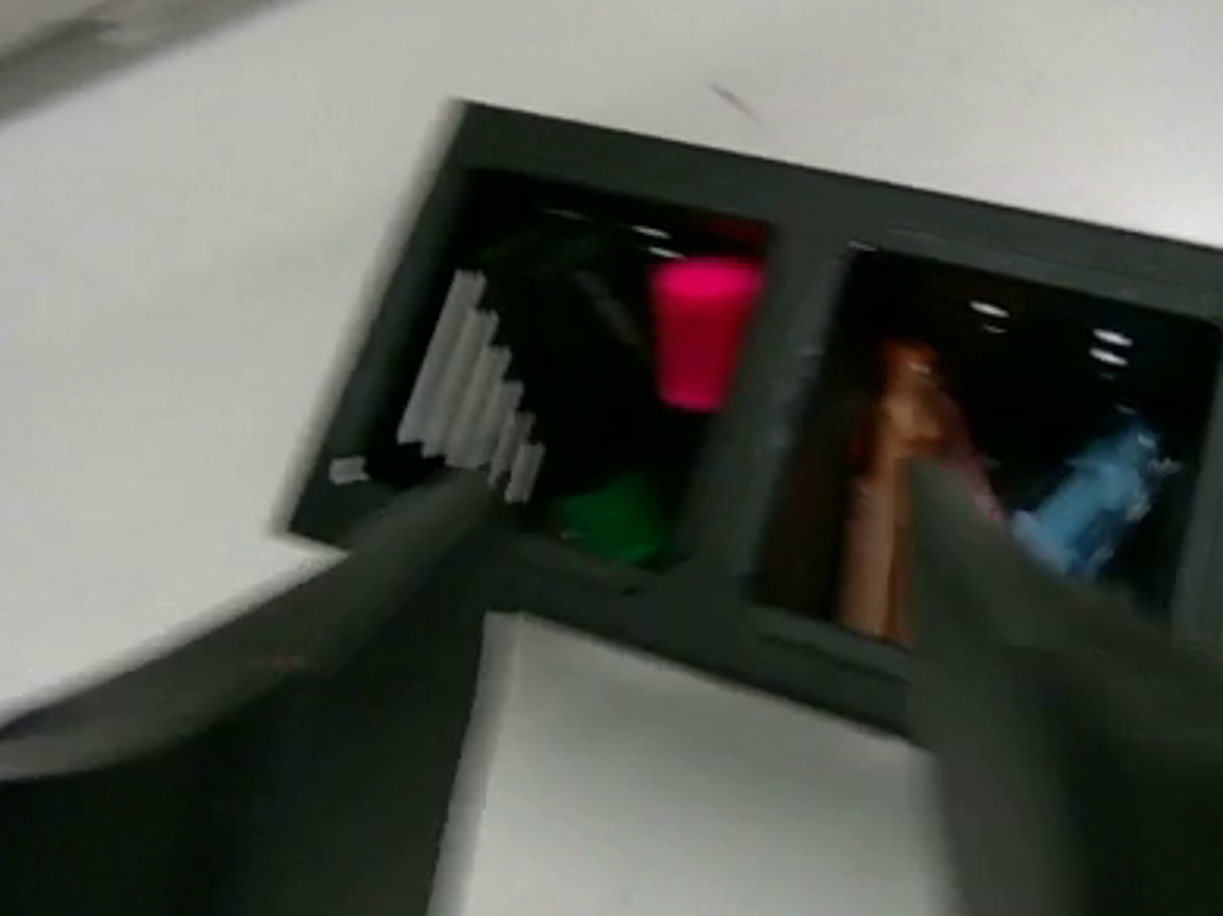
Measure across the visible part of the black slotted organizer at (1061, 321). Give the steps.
Real span ≈ 10.6 cm
Edges: (741, 681), (840, 176)
Apparent span = sqrt((840 - 741)^2 + (681 - 176)^2) = 515 px
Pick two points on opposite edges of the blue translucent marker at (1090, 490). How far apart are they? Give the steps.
Real span ≈ 1.9 cm
Edges: (1066, 466), (1129, 528)
Apparent span = sqrt((1129 - 1066)^2 + (528 - 466)^2) = 88 px
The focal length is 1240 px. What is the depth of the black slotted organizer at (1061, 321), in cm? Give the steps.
Distance from the camera = focal length * real span / apparent span = 1240 * 10.6 / 515 = 25.5 cm
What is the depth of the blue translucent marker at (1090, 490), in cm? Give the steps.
Distance from the camera = focal length * real span / apparent span = 1240 * 1.9 / 88 = 26.8 cm
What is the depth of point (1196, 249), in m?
0.243
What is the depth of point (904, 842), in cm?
33.5
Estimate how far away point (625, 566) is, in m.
0.245
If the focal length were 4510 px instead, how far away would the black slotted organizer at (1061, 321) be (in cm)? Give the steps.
Distance from the camera = focal length * real span / apparent span = 4510 * 10.6 / 515 = 92.8 cm
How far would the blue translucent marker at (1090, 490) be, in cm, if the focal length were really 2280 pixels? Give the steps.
Distance from the camera = focal length * real span / apparent span = 2280 * 1.9 / 88 = 49.2 cm
